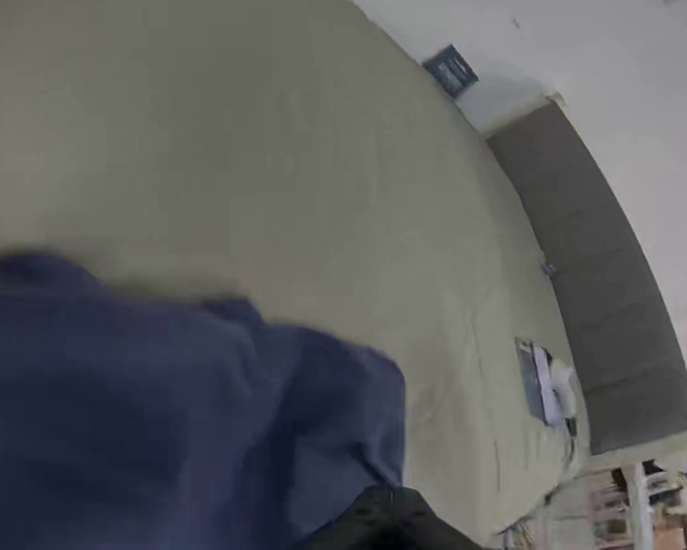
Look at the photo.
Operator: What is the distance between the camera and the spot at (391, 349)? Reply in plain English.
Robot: 30.2 centimeters.
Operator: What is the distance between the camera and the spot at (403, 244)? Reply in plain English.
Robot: 39.3 centimeters.
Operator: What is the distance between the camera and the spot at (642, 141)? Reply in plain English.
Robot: 123.2 centimeters.
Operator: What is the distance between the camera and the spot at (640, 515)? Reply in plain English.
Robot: 63.3 centimeters.
